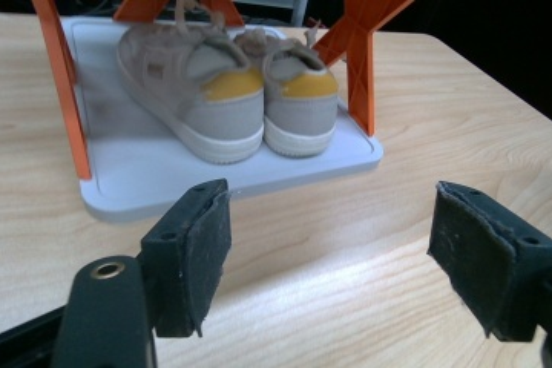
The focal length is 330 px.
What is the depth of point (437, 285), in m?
0.234
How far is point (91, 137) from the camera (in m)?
0.236
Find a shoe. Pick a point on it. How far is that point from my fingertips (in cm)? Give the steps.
Where the fingertips would meet: pixel (327, 206), depth ~ 11.4 cm
Shoe: pixel (192, 78), depth ~ 22.3 cm
Ahead = object depth - fingertip depth = 22.3 - 11.4 = 10.9 cm
Right of the fingertips ~ -8.1 cm
Down from the fingertips ~ -7.8 cm
Straight-line distance = sqrt(ahead**2 + right**2 + down**2) = sqrt(10.9**2 + (-8.1)**2 + (-7.8)**2) = 15.7 cm
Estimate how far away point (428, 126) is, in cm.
38.5
